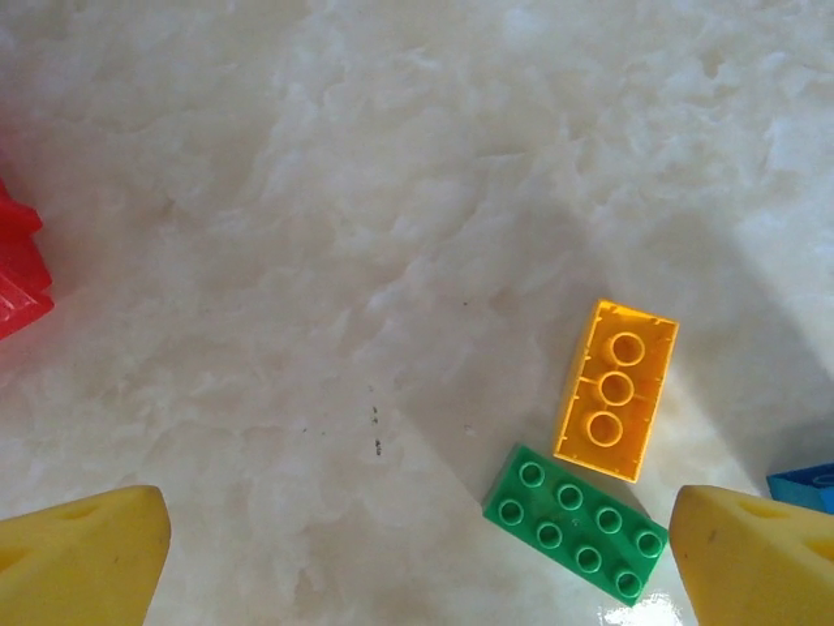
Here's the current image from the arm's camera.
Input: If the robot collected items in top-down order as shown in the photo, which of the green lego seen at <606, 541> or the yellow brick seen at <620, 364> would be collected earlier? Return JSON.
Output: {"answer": "the yellow brick"}
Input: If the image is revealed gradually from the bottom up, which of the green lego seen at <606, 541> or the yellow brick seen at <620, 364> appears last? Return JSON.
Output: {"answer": "the yellow brick"}
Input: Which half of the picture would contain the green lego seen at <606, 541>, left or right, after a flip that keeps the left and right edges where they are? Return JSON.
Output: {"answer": "right"}
